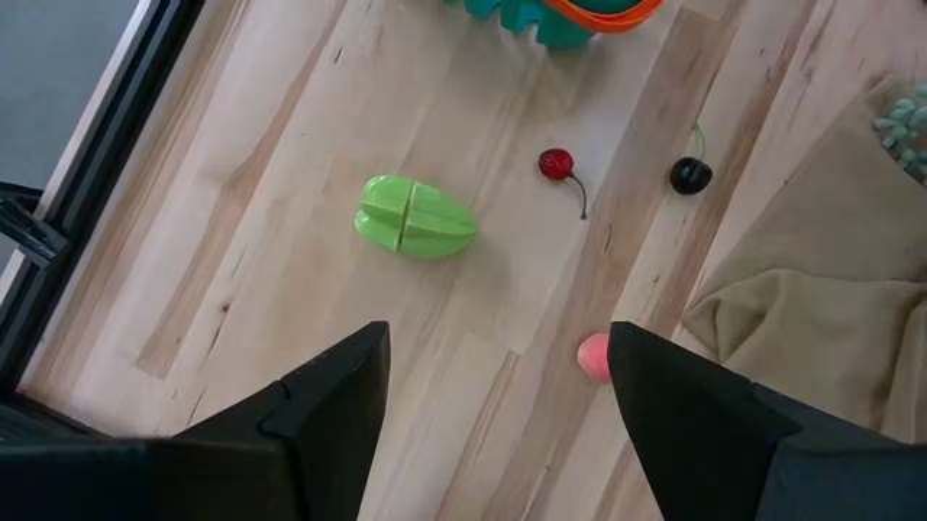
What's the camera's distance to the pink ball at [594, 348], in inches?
12.1 inches
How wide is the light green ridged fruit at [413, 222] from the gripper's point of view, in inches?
1.8 inches
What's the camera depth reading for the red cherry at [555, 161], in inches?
12.5 inches
